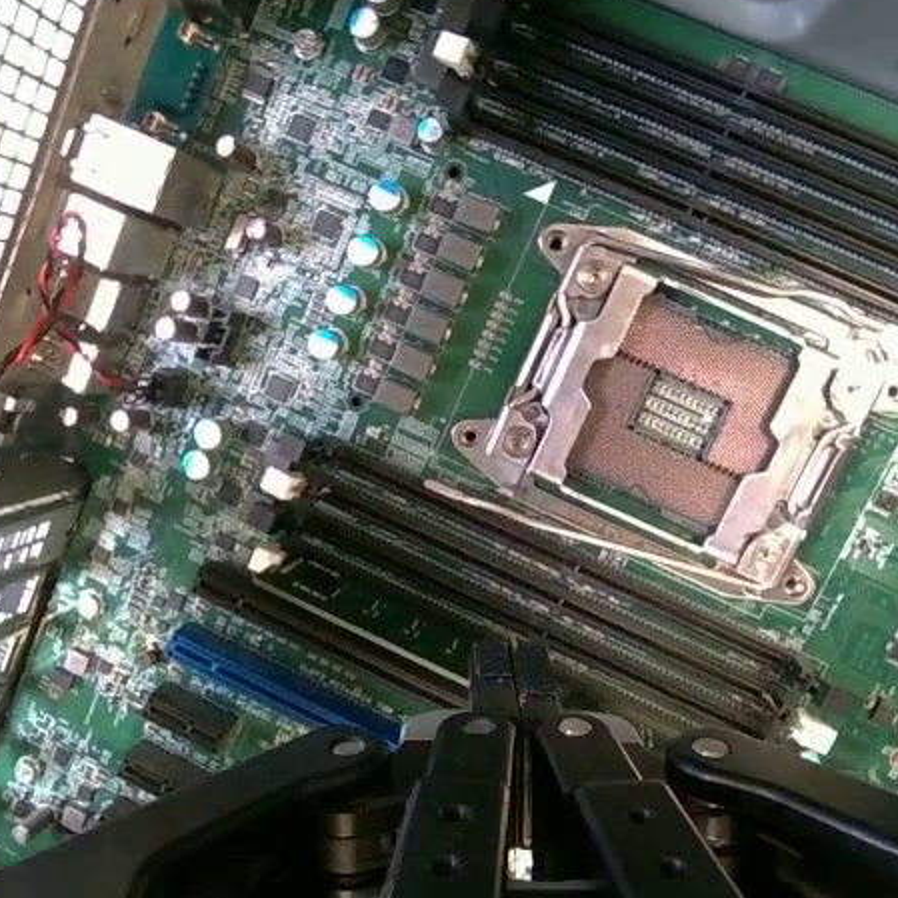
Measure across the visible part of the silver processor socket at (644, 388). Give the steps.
True span: about 8.2 cm
Opposite edges: (535, 342), (837, 471)
Apparent span = sqrt((837 - 535)^2 + (471 - 342)^2) = 328 px
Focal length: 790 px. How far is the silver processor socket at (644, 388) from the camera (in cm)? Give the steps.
Distance from the camera = focal length * true span / apparent span = 790 * 8.2 / 328 = 19.7 cm
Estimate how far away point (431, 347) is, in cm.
21.0
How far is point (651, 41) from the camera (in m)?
0.196
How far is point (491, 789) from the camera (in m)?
0.092
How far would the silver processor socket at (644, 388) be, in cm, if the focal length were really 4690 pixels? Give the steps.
Distance from the camera = focal length * true span / apparent span = 4690 * 8.2 / 328 = 117.2 cm
